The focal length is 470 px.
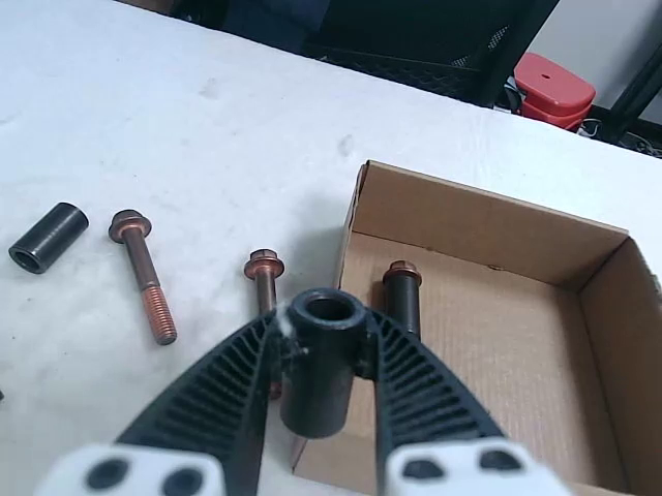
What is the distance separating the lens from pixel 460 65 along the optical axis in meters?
0.793

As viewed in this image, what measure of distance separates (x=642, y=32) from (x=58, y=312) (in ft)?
7.556

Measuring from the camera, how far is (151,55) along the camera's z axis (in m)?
0.435

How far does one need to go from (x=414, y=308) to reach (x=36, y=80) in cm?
34.9

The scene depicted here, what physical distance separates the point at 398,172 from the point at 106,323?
7.52 inches

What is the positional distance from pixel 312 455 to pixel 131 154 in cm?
25.2

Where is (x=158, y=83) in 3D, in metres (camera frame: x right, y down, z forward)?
(-0.158, -0.144, 0.408)

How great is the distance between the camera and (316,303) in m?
0.131

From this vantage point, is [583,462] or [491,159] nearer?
[583,462]

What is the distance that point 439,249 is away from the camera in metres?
0.346

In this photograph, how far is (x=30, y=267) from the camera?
253 millimetres

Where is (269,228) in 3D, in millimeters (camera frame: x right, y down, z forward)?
(-49, -14, 323)

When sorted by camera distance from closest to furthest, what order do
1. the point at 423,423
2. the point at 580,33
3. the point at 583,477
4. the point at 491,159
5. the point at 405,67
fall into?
the point at 423,423 < the point at 583,477 < the point at 491,159 < the point at 405,67 < the point at 580,33

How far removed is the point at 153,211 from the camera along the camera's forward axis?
12.18 inches

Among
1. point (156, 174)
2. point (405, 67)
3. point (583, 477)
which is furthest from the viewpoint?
point (405, 67)

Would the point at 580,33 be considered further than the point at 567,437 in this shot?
Yes

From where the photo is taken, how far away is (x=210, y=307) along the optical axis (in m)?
0.271

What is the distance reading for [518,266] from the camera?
0.350 metres

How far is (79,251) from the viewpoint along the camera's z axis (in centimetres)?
27.4

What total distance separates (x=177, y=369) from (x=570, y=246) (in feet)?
0.869

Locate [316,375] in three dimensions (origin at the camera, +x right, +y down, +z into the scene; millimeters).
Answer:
(-7, 34, 125)

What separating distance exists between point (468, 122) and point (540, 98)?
1195 millimetres

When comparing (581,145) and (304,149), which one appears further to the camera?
(581,145)
